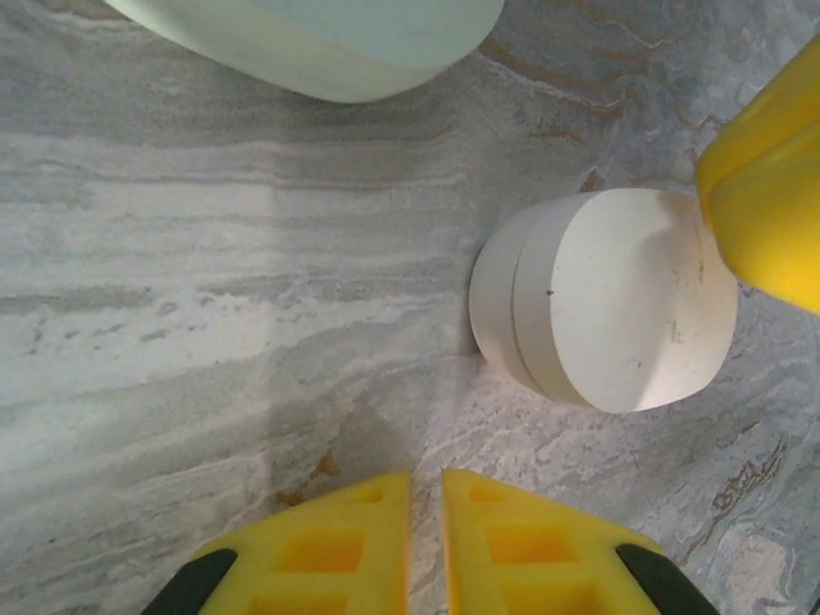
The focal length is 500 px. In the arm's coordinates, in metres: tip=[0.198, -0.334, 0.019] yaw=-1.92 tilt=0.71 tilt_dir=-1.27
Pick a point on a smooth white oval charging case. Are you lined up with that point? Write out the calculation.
Smooth white oval charging case: pixel (602, 301)
Where the gripper would land if lowered vertically: (411, 490)
Offset right in the picture ~ 0.019 m
Offset up in the picture ~ 0.037 m
Picture right, in the arm's axes = (cos(yaw), sin(yaw)) = (cos(-1.92), sin(-1.92)) = (-0.342, -0.940)
Picture up, in the arm's axes = (-sin(yaw), cos(yaw)) = (0.940, -0.342)
Move = offset right * picture right + offset up * picture up = 0.019 * (-0.342, -0.940) + 0.037 * (0.940, -0.342) = (0.028, -0.031) m
Goal = tip + move = (0.198, -0.334) + (0.028, -0.031) = (0.226, -0.365) m
Length of the move = sqrt(0.028**2 + (-0.031)**2) = 0.042 m
Lined up (within 0.02 m)? 0.042 >= 0.02, so no
